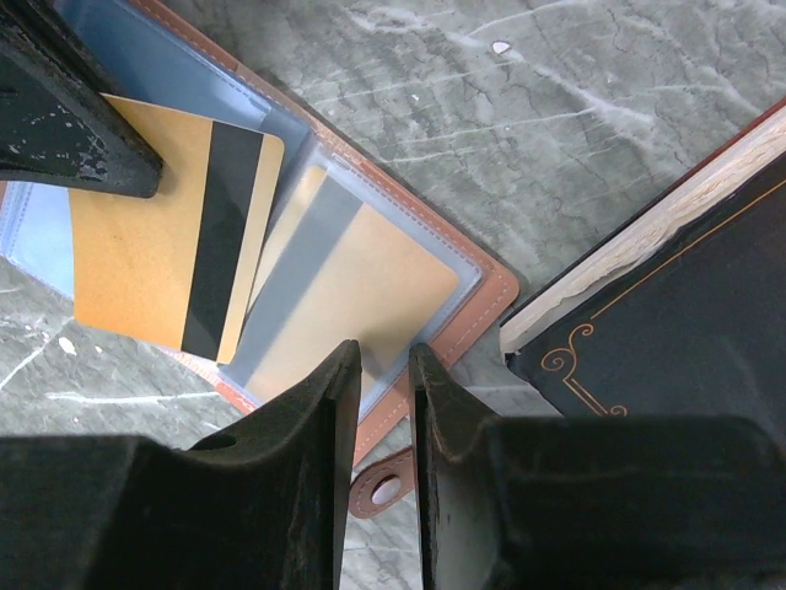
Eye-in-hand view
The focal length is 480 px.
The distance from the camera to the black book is 11.7 centimeters.
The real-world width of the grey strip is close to 1.2 centimeters.
